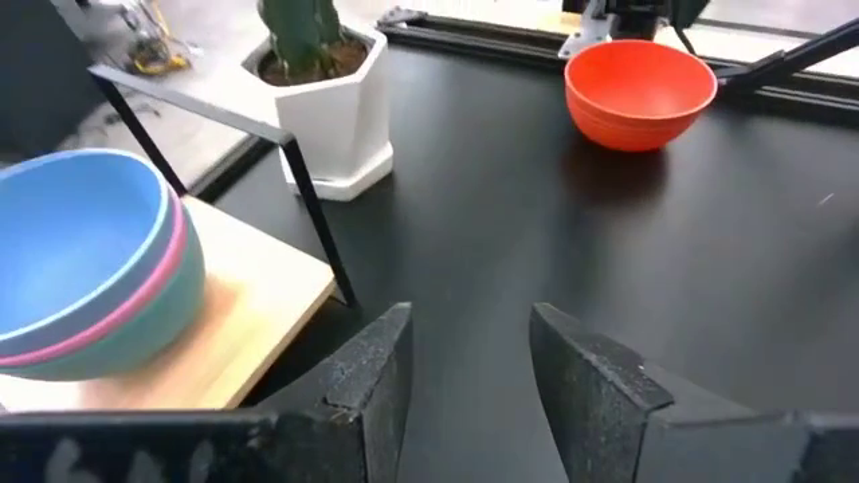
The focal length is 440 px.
(1) How far off are the gripper fingertips from the blue bowl at x=67, y=220?
Solution: The Euclidean distance from the gripper fingertips to the blue bowl at x=67, y=220 is 34.8 cm.
(2) how far ahead along the gripper direction is the pink bowl at x=160, y=275
Solution: Along the tool axis, the pink bowl at x=160, y=275 sits beyond the tool tip by 14.4 cm.
(3) Is the pink bowl at x=160, y=275 found on the right side of the jaws from the camera's view?
Solution: no
